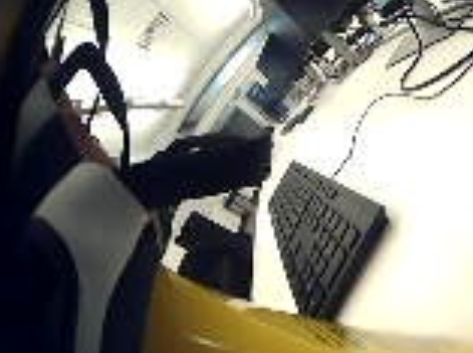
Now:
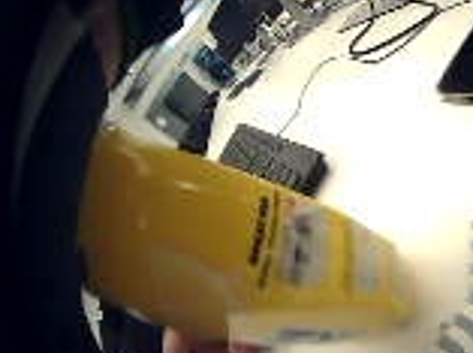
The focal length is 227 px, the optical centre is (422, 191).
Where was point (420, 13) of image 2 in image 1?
[471, 41]
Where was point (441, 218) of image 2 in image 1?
out of view
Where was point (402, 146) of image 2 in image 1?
out of view
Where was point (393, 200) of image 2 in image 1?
[472, 271]
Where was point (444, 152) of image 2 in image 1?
out of view
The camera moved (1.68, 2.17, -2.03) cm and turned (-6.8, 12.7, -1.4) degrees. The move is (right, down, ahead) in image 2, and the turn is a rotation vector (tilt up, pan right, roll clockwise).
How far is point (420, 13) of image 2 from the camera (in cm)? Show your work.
Match in image 1: (471, 41)
Lens distortion: too large to triangulate
Estimated depth ≈ 24.8 cm
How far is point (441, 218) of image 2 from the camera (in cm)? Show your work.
Match in image 1: out of view, so can't triangulate
Estimated depth ≈ 11.9 cm
